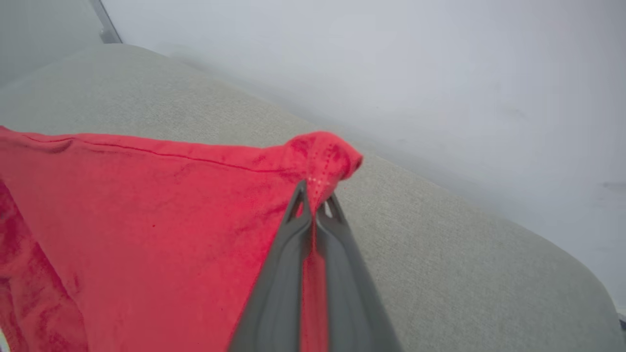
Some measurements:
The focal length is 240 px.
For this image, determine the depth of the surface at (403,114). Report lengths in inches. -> ~19.7 inches
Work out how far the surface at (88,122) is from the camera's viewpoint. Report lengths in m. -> ~0.384 metres
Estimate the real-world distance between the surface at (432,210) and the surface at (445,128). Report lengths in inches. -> ~8.7 inches
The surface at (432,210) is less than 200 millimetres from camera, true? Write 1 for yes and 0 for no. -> 0
